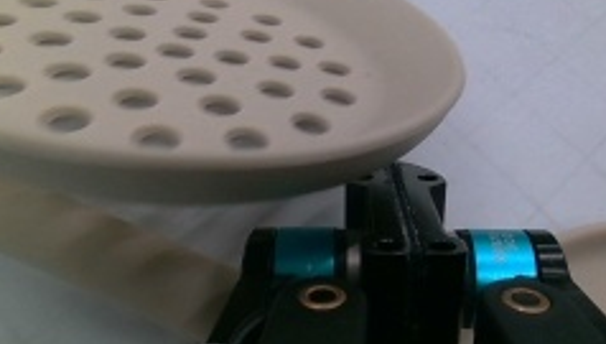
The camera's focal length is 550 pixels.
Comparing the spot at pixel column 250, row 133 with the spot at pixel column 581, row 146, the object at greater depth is the spot at pixel column 581, row 146.
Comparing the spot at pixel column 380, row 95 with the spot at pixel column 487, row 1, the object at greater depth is the spot at pixel column 487, row 1.
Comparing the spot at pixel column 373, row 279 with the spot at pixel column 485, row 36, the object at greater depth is the spot at pixel column 485, row 36.
